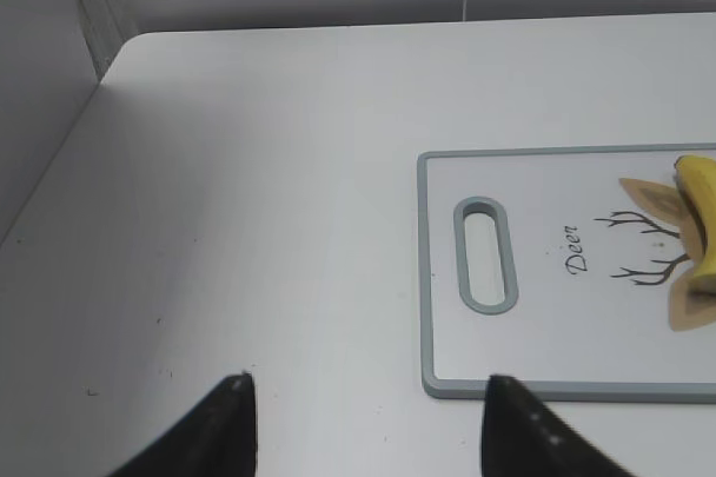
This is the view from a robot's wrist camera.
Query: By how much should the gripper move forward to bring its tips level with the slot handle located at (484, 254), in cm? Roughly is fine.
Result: Still 29 cm.
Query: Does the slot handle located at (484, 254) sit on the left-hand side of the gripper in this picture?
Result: no
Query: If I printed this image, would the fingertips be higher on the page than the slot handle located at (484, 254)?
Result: No.
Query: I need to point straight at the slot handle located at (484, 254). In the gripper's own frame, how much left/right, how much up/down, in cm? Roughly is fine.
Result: Move the gripper 9 cm to the right and 7 cm down.
